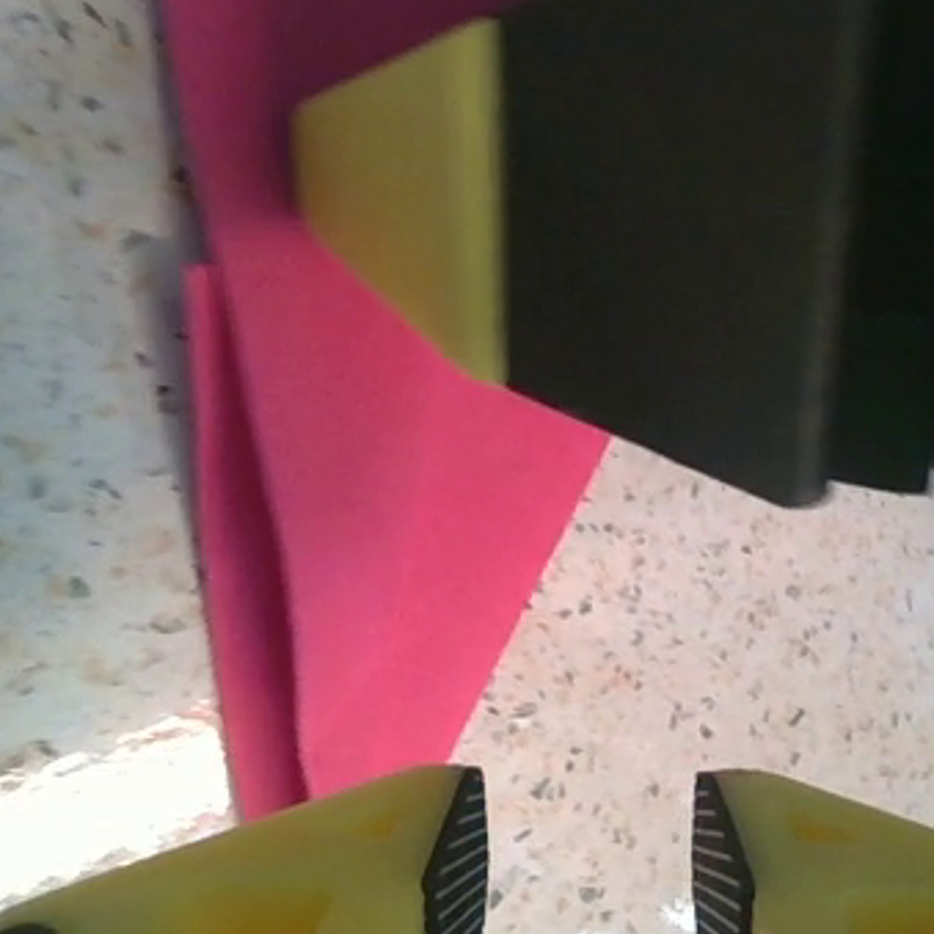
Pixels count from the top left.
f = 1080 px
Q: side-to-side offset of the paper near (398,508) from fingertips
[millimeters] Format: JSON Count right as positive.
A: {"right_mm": -27}
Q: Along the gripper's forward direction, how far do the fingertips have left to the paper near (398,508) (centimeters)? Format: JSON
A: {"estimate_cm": 5.9}
